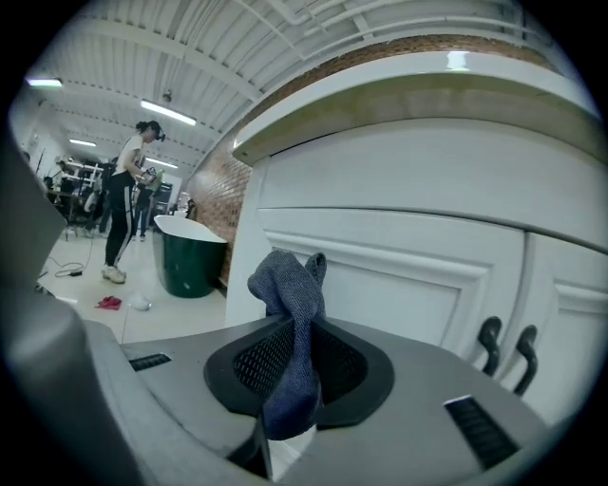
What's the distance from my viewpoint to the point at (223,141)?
2231 millimeters
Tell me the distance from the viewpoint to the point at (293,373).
83 millimeters
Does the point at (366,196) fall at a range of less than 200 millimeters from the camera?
Yes
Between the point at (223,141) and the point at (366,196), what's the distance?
3251 millimeters
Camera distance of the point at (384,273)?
107 millimeters
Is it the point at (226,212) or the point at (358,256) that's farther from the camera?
The point at (226,212)
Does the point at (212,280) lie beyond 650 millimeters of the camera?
Yes
